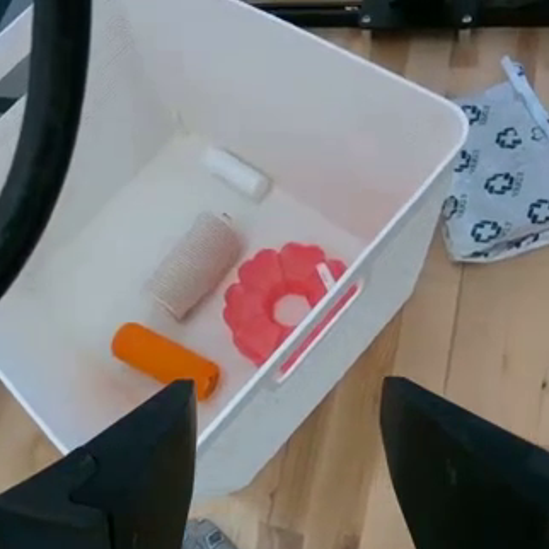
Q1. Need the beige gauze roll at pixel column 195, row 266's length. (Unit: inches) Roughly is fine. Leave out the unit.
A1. 4

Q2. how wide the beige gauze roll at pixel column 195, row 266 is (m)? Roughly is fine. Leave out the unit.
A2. 0.05

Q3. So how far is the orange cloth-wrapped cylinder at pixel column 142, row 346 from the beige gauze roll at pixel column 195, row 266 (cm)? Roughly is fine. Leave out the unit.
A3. 9

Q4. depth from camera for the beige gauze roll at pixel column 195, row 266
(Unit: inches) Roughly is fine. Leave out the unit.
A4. 21

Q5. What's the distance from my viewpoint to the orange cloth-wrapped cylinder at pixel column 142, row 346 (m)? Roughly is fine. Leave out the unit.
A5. 0.52

